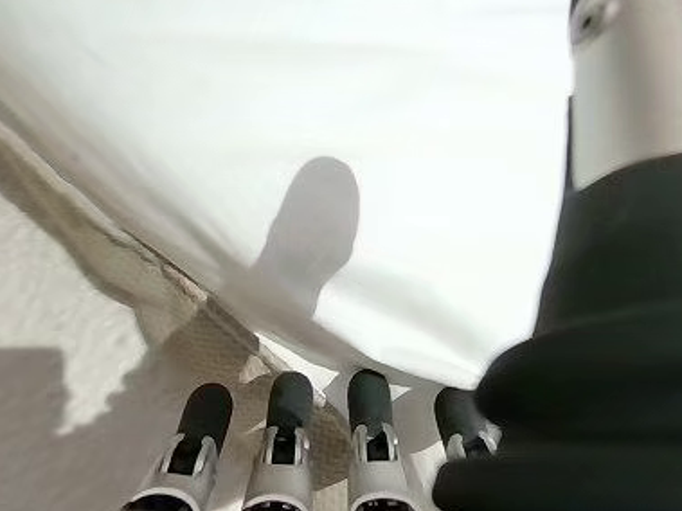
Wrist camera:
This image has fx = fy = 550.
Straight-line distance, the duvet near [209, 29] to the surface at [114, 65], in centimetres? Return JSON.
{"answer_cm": 3.1}

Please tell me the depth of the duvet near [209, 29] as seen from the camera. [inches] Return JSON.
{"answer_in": 6.7}

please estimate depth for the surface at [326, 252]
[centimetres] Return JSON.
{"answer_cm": 15.7}

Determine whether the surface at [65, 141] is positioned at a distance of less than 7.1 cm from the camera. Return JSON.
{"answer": false}

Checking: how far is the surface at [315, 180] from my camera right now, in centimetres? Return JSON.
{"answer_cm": 16.4}

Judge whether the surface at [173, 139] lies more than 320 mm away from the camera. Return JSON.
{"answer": false}

